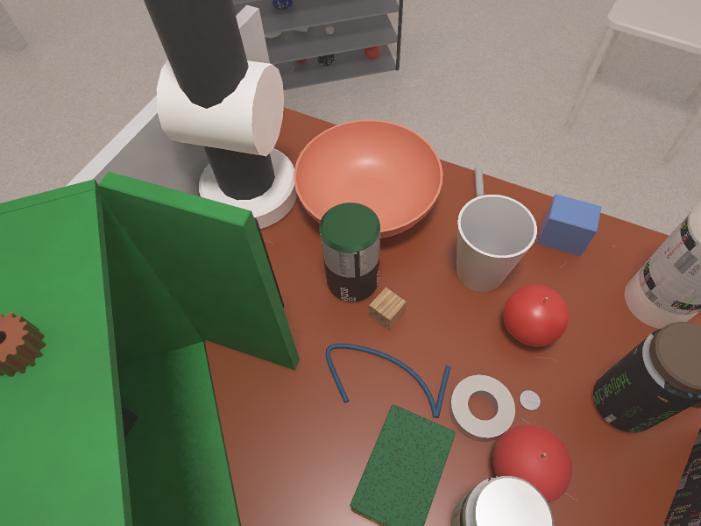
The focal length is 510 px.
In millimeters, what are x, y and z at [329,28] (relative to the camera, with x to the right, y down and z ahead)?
(-92, -1001, 2169)

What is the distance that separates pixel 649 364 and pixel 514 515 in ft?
0.593

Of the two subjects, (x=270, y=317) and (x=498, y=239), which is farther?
(x=498, y=239)

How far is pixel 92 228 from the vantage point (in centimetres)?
34.6

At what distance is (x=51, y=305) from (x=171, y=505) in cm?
29.0

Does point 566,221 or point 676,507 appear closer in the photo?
point 676,507

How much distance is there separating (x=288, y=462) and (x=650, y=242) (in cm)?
53.1

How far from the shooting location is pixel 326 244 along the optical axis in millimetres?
538

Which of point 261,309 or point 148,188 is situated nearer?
point 148,188

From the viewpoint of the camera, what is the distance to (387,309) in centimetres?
59.1

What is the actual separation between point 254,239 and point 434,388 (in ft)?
1.002

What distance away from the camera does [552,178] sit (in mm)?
1901

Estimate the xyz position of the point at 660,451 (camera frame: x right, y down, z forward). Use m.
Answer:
(0.323, 0.197, 0.530)

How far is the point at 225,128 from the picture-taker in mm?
551

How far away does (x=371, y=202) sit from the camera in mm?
708

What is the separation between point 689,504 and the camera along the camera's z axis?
1.543ft

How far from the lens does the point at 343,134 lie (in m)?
0.724
